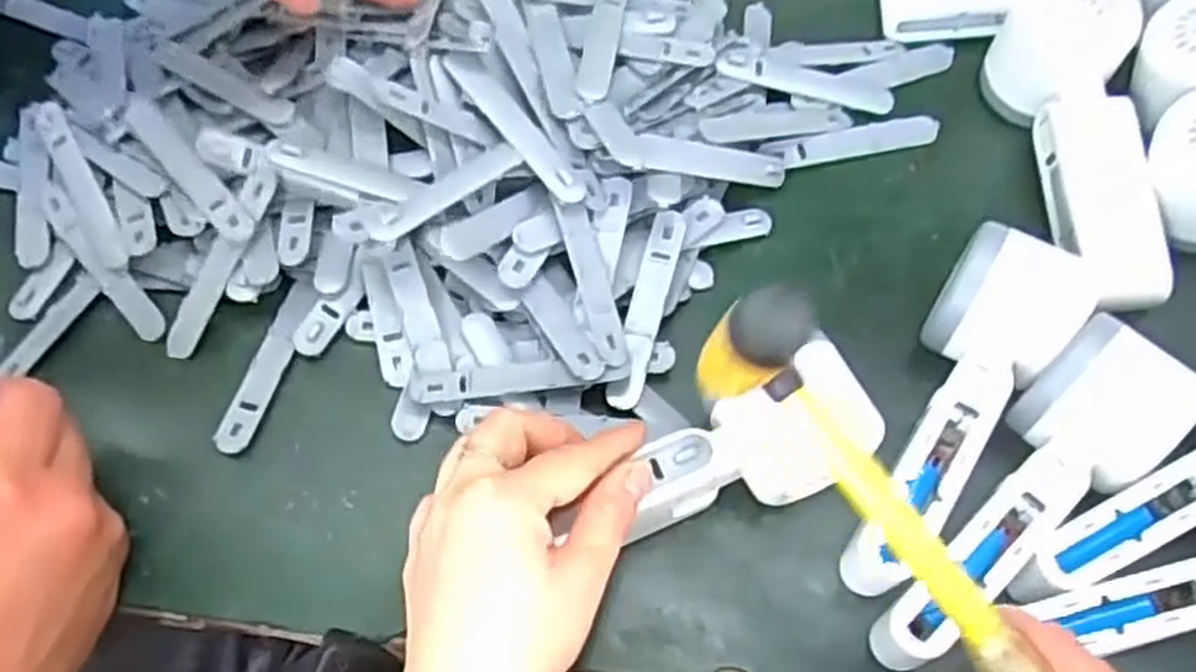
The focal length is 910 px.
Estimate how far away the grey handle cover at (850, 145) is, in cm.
45.8
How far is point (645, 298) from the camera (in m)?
0.40
